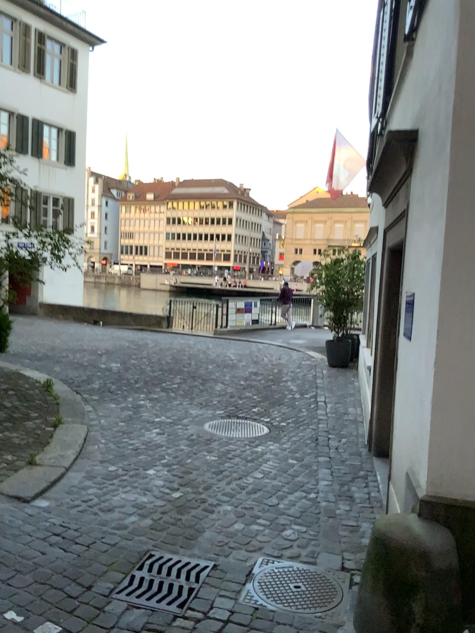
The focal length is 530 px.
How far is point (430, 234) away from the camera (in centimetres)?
253

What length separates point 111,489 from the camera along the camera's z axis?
3.74m

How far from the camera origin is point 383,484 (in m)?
4.18

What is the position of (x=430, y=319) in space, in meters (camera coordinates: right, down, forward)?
(0.91, 0.04, 2.46)

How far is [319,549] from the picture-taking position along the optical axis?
316 cm

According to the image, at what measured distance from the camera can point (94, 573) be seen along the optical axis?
2688 mm

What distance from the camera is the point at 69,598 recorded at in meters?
2.45

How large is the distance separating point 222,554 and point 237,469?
1331mm

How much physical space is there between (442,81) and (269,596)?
2.61m

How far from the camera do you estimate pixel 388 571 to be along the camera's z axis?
225cm

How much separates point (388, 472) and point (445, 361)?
1.54 m

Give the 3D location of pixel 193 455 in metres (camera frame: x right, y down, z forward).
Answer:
(-0.38, 1.28, 4.62)

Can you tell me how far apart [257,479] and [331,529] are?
2.91 feet

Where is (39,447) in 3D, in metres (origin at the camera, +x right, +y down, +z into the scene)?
(-1.63, 1.14, 4.34)

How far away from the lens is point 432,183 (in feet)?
8.22

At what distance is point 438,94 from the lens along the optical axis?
247cm

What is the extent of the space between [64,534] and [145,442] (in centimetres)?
178
